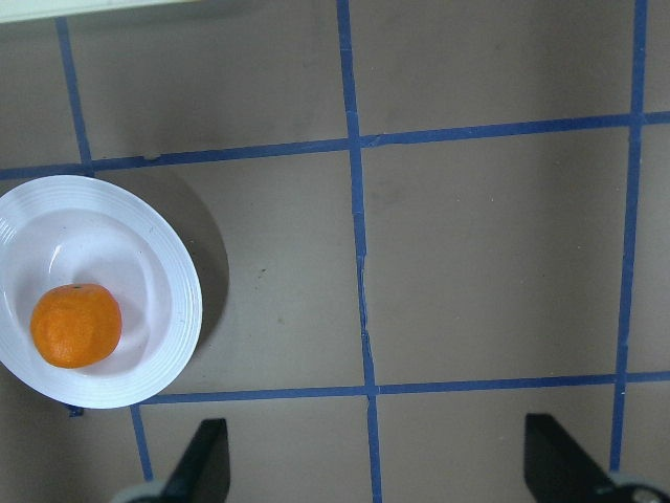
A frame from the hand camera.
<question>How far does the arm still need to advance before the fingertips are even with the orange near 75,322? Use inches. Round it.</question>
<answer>10 inches</answer>
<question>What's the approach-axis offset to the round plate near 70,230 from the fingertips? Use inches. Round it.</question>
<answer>11 inches</answer>
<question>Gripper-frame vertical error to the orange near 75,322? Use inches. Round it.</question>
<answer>down 1 inch</answer>
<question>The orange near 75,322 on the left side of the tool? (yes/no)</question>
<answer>yes</answer>
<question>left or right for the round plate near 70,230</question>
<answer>left</answer>
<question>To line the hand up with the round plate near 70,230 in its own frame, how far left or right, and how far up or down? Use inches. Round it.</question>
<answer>left 10 inches and up 2 inches</answer>
